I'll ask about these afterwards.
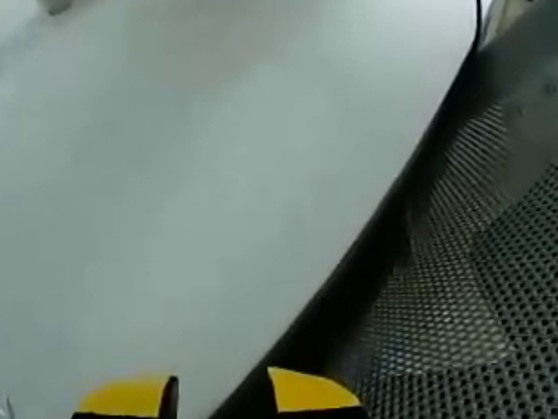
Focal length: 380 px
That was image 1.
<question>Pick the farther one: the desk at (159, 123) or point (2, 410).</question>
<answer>desk at (159, 123)</answer>
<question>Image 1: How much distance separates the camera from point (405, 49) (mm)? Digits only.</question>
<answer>224</answer>
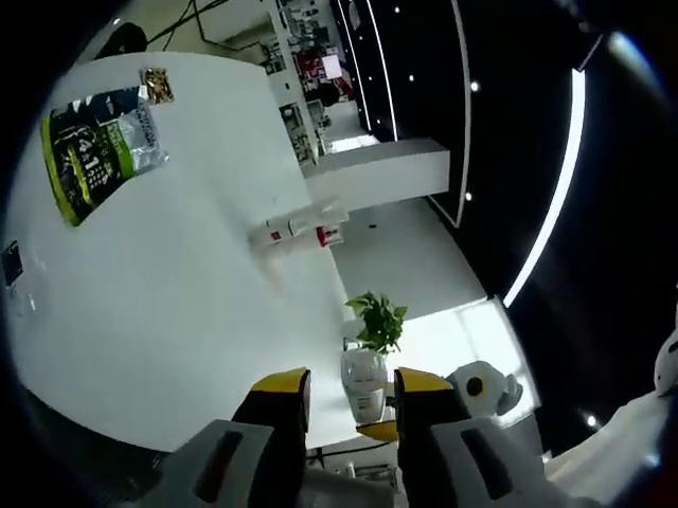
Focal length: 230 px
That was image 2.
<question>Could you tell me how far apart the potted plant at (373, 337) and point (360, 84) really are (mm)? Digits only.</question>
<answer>6367</answer>
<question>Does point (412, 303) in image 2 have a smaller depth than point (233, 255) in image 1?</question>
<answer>Nope.</answer>
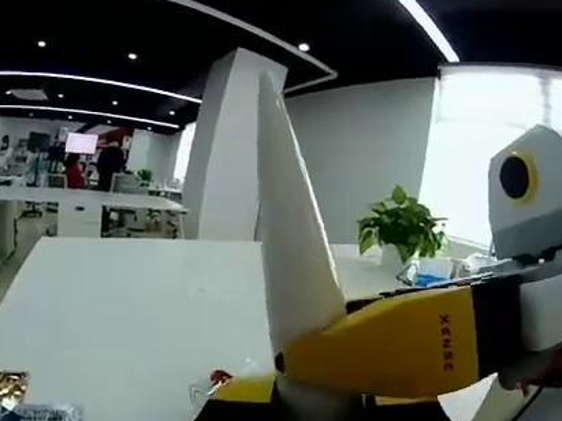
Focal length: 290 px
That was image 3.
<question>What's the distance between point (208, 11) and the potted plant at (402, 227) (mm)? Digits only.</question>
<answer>2547</answer>
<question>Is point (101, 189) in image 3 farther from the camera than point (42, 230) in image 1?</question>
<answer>Yep.</answer>
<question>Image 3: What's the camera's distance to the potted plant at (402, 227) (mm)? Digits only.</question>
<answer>1105</answer>
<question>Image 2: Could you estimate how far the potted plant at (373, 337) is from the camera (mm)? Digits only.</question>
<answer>1176</answer>
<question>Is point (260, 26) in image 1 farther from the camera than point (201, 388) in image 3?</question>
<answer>Nope.</answer>
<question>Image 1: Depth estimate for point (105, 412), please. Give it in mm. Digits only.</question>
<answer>79</answer>
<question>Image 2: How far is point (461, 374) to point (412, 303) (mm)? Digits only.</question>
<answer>2785</answer>
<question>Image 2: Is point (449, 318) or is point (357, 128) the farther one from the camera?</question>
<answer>point (357, 128)</answer>
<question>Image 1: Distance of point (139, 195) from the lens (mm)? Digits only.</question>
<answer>171</answer>
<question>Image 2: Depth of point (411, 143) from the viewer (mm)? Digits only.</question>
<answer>2857</answer>
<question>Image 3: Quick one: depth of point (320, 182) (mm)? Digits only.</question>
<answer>3341</answer>
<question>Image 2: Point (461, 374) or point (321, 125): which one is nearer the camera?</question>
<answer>point (461, 374)</answer>
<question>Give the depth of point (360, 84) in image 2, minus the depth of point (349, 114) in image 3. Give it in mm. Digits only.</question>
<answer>1384</answer>
